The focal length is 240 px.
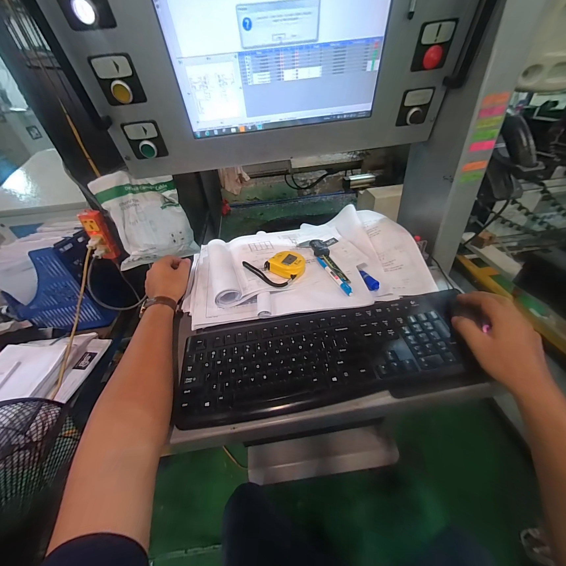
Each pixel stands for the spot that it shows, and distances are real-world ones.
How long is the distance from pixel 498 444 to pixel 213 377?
110.8 centimetres

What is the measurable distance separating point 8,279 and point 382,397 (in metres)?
1.13

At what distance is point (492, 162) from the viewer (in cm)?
50.9

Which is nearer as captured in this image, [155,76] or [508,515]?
[155,76]

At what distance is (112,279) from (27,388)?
0.44m

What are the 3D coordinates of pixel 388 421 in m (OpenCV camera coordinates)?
(0.490, 0.642, 1.138)

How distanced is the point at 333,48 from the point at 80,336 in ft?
3.41

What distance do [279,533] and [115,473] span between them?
1.17 meters

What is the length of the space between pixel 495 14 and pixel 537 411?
1.815ft

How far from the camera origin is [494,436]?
89.3cm

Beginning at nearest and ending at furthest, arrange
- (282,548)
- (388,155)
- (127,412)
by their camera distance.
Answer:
(127,412) < (282,548) < (388,155)

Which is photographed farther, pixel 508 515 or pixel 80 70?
pixel 508 515

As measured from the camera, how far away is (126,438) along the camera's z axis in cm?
29.1

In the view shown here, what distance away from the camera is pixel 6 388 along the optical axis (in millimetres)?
689

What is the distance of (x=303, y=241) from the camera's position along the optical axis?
62.6cm

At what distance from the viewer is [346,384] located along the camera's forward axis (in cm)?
35.3

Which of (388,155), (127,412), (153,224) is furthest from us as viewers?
(388,155)

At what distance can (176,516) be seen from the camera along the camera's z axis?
3.589 feet

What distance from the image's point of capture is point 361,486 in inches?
43.76

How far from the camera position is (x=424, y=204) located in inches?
22.73

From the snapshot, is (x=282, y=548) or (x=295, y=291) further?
(x=282, y=548)

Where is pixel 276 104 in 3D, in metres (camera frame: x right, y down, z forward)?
(-0.011, -0.322, 0.441)

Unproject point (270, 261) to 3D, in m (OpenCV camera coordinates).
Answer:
(-0.026, -0.044, 0.508)
